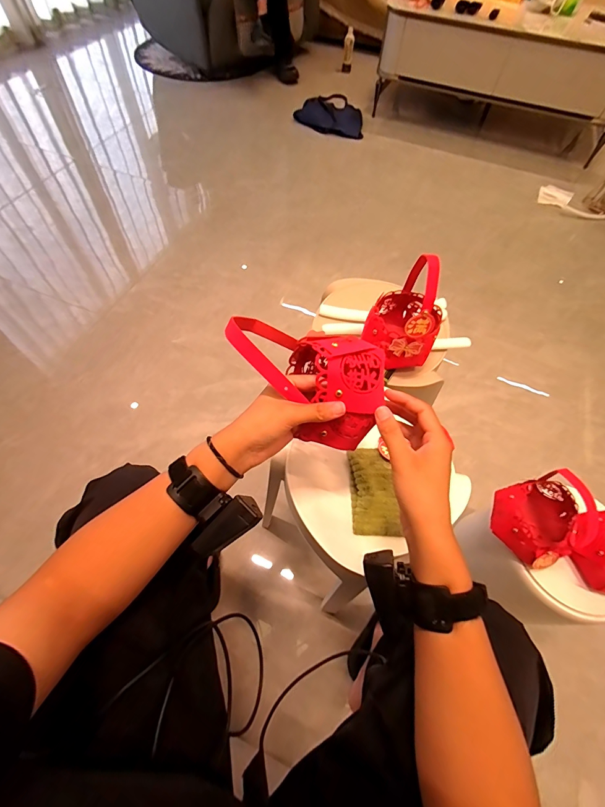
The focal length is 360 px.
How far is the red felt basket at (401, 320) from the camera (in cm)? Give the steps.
Opposite edges: (433, 254), (386, 370)
Real size ≈ 19.6 cm
Size in the image = sqrt((433 - 386)^2 + (370 - 254)^2) = 125 px
Distance from the camera = focal length * real size / size in the image = 360 * 19.6 / 125 = 56.4 cm
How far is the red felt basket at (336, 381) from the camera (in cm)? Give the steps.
Opposite edges: (224, 336), (384, 365)
Real size ≈ 17.9 cm
Size in the image = sqrt((384 - 224)^2 + (365 - 336)^2) = 163 px
Distance from the camera = focal length * real size / size in the image = 360 * 17.9 / 163 = 39.5 cm
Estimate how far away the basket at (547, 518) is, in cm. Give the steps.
Opposite edges: (493, 534), (594, 499)
Real size ≈ 17.3 cm
Size in the image = sqrt((594 - 493)^2 + (534 - 499)^2) = 107 px
Distance from the camera = focal length * real size / size in the image = 360 * 17.3 / 107 = 58.2 cm
